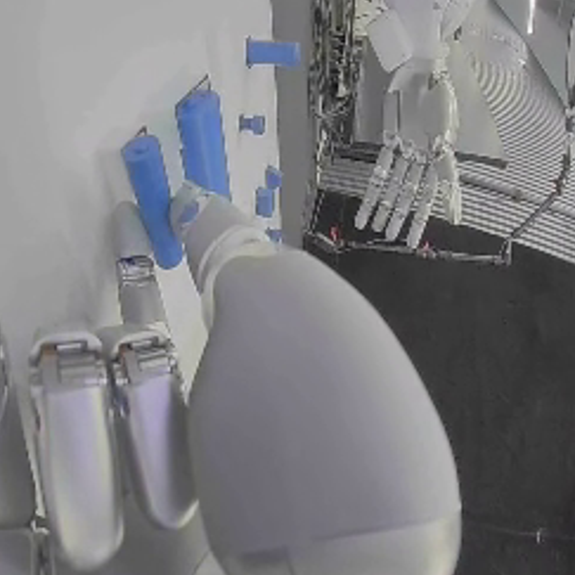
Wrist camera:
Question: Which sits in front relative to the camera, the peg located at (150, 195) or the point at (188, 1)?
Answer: the peg located at (150, 195)

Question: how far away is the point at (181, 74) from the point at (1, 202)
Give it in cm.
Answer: 12.5 cm

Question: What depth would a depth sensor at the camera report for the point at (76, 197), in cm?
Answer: 11.1 cm

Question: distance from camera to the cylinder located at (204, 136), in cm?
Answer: 15.5 cm

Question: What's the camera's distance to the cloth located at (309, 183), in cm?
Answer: I can't see the cloth here.

